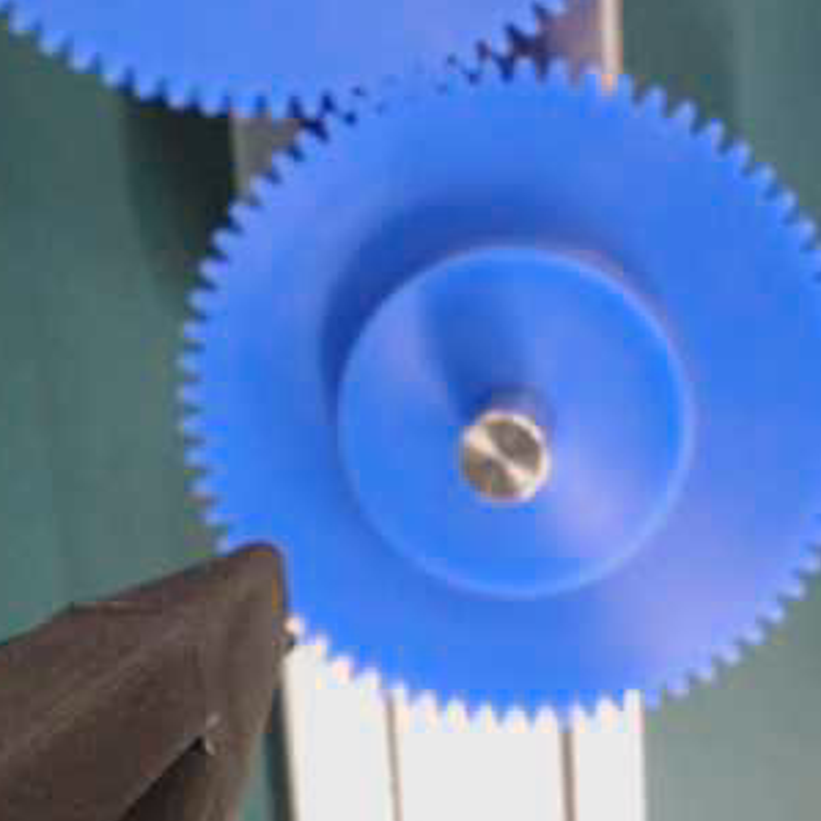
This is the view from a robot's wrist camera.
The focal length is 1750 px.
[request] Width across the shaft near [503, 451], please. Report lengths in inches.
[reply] 0.5 in
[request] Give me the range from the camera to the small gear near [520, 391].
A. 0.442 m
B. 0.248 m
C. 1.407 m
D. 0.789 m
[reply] B
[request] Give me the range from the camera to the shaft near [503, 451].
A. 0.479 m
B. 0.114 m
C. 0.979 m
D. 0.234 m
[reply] D
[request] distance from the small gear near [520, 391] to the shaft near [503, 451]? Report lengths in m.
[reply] 0.017 m
